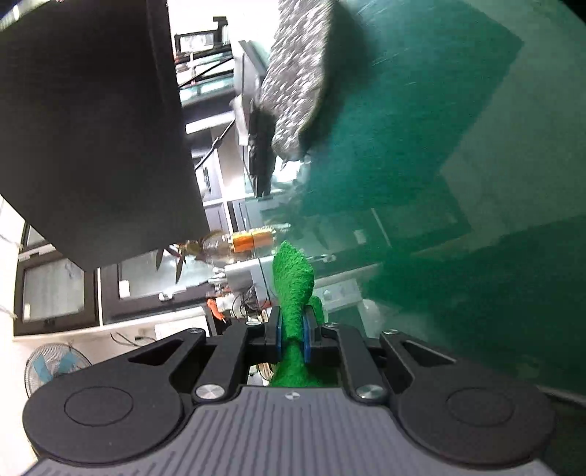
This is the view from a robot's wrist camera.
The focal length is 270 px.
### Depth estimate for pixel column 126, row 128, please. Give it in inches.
That's 11.3 inches.

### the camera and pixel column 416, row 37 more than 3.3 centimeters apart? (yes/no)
yes

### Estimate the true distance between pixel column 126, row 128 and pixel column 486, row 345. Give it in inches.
roughly 16.0 inches

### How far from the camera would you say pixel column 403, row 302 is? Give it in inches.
About 5.3 inches.

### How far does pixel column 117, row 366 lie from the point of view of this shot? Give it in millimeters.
Approximately 59 millimeters.

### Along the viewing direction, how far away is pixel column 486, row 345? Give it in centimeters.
About 8.0 centimeters.

